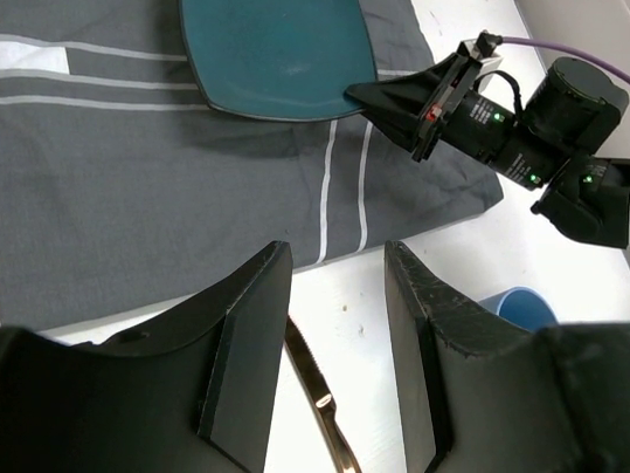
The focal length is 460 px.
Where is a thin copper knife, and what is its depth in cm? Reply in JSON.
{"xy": [311, 378], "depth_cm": 39.0}
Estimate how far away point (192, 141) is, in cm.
39.7
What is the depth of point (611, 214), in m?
0.388
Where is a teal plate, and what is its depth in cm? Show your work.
Position in the image: (275, 31)
Opposite edges: (182, 29), (366, 29)
Span in the image = 366 - 182 = 184 px
Actual span ≈ 18.2 cm
Depth = focal length × actual span / span in the image = 460 × 18.2 / 184 = 45.5 cm
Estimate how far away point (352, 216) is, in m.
0.466
